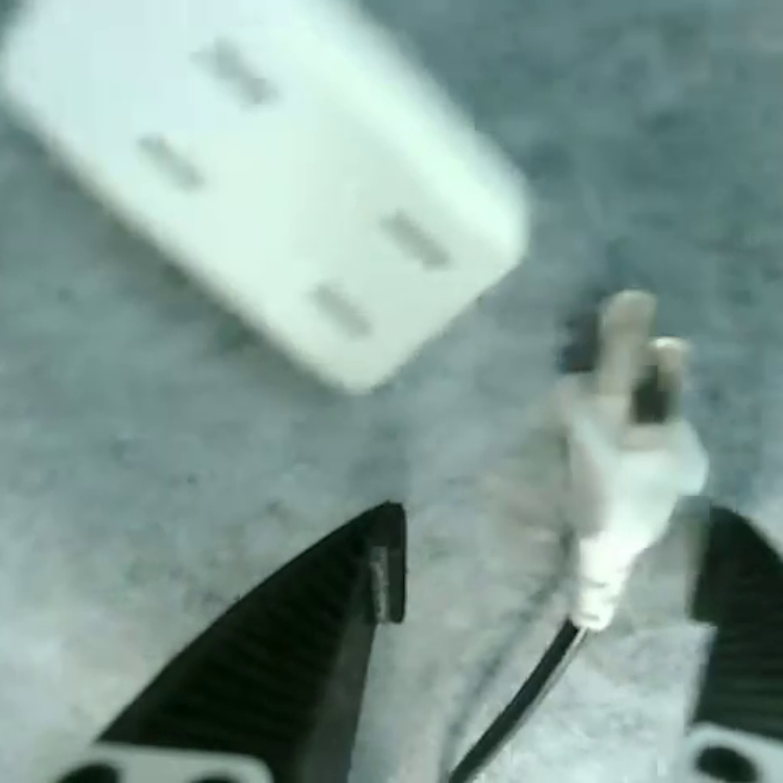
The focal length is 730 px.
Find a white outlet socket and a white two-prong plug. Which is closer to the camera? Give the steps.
White outlet socket: pixel (265, 137), depth ≈ 7.2 cm
White two-prong plug: pixel (638, 460), depth ≈ 10.7 cm
Compare the depths: 7.2 < 10.7
Answer: white outlet socket
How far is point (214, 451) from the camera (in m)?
0.11
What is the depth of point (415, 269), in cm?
7.9
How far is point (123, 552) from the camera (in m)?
0.13
